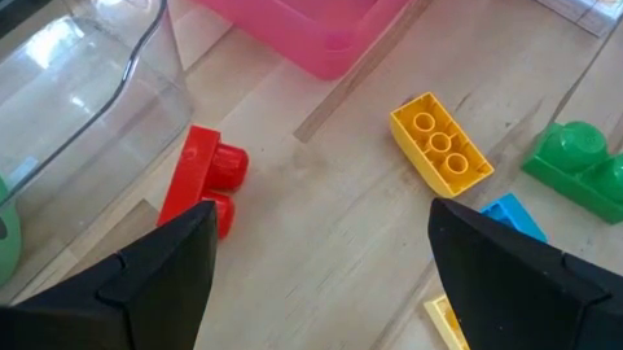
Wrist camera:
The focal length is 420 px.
Q: If this photo were printed on thin paper and viewed through the back against a light, would the yellow brick at <441, 144> appear to the left or right of the green brick at <592, 169>?
A: right
Q: Which direction, left or right, do you sweep the yellow brick at <441, 144> to get it closer to the gripper, as the camera sees it?
A: left
Q: Which way would a fan aimed from the green brick at <592, 169> at the red double brick at <200, 175> push the air, left or right as seen by the camera?
A: left
